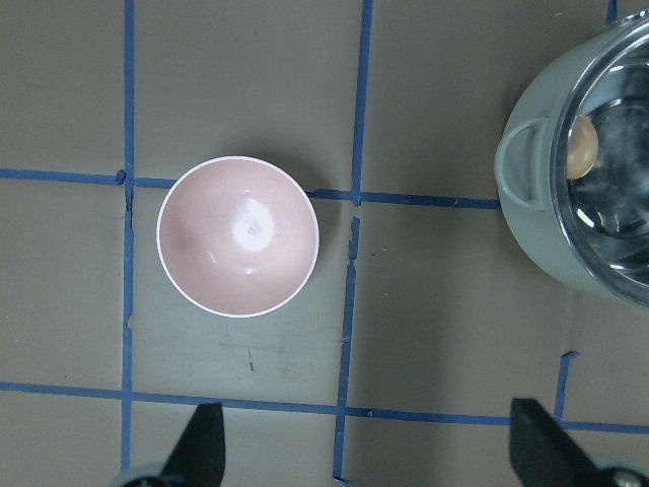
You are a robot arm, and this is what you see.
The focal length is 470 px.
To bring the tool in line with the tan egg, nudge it right.
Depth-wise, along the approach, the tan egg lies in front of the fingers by 0.264 m.
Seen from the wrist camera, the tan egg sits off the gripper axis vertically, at 0.116 m up.
